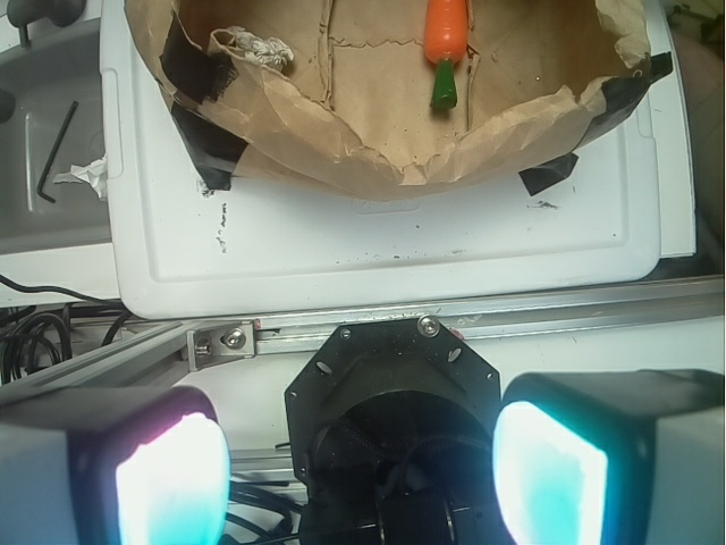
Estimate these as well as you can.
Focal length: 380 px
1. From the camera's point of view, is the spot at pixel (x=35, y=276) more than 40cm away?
No
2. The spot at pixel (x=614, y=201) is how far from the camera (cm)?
About 25cm
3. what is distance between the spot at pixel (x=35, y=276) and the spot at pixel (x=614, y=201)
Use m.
About 0.45m
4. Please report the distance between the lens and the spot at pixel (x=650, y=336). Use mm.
About 252mm
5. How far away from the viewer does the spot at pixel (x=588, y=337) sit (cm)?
About 25cm
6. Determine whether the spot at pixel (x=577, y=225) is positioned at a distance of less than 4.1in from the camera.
No
